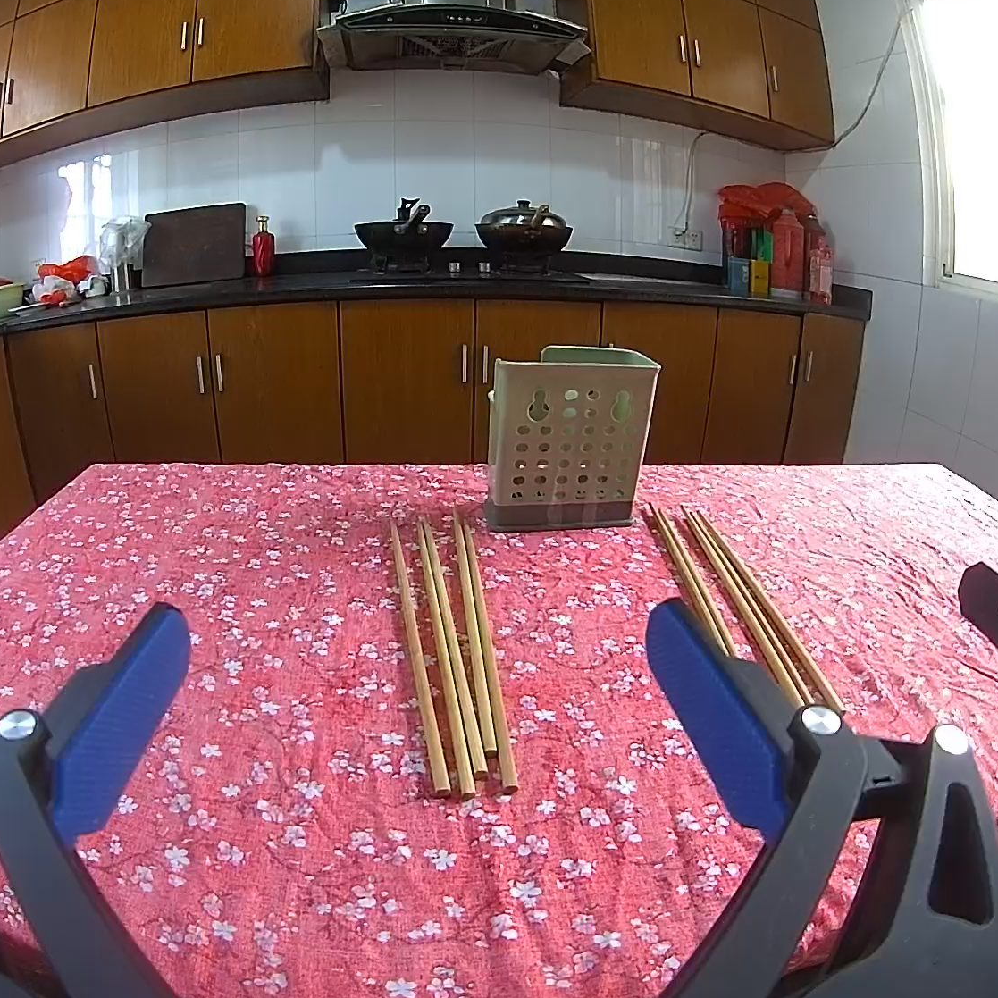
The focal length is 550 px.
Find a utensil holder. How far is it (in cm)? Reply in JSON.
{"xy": [565, 440], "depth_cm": 43.1}
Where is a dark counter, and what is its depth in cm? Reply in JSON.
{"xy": [646, 287], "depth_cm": 162.0}
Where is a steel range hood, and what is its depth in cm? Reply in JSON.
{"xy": [451, 8], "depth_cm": 126.4}
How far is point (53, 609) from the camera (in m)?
0.33
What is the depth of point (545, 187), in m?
1.92
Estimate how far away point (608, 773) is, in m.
0.22
